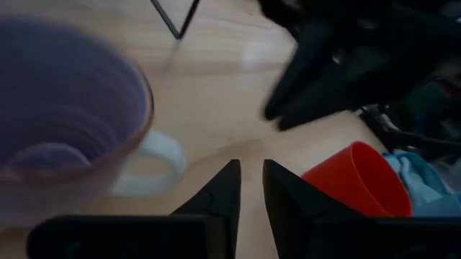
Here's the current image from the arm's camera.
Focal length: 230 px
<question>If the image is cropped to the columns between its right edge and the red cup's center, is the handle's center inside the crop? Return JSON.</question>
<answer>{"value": "no"}</answer>
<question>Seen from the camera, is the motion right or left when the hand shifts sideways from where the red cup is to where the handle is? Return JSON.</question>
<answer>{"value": "left"}</answer>
